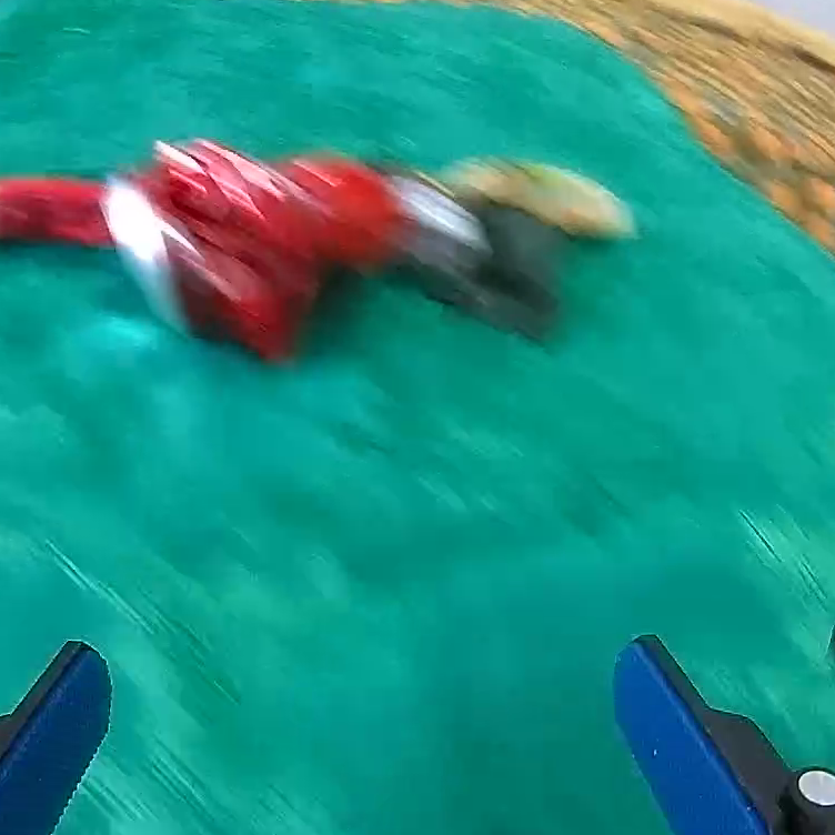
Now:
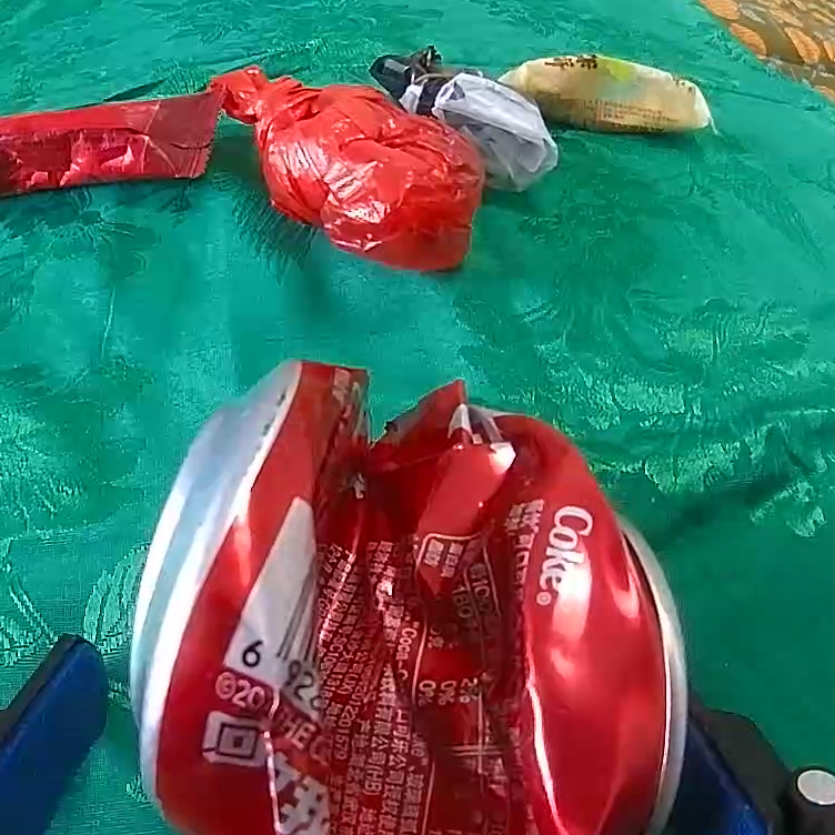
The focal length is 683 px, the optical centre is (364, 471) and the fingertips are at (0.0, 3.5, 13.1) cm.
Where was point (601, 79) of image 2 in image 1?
[532, 188]
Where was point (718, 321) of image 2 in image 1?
[582, 403]
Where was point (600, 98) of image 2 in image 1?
[529, 204]
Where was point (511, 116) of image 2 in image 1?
[443, 219]
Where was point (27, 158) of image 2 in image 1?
[68, 214]
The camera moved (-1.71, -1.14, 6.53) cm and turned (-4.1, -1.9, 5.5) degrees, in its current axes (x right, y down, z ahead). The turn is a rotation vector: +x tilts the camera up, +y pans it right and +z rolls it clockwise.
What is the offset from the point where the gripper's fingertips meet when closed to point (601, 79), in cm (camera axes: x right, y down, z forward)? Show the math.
Same point in image 1: (532, 188)
Lens distortion: too large to triangulate
Estimated depth ≈ 23.3 cm
Right of the camera ≈ 9.7 cm
Down from the camera ≈ -16.0 cm
From the fingertips = (right, down, depth) - fingertips = (9.7, -16.0, 23.3) - (0.0, 3.5, 13.1) = (9.7, -19.5, 10.2) cm
Would the fingertips close on that exact spot? no
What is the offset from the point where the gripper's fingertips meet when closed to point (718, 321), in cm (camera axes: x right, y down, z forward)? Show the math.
Same point in image 1: (582, 403)
Lens distortion: too large to triangulate
Estimated depth ≈ 17.5 cm
Right of the camera ≈ 10.3 cm
Down from the camera ≈ -4.3 cm
From the fingertips = (right, down, depth) - fingertips = (10.3, -4.3, 17.5) - (0.0, 3.5, 13.1) = (10.3, -7.8, 4.4) cm
Would the fingertips close on that exact spot? no
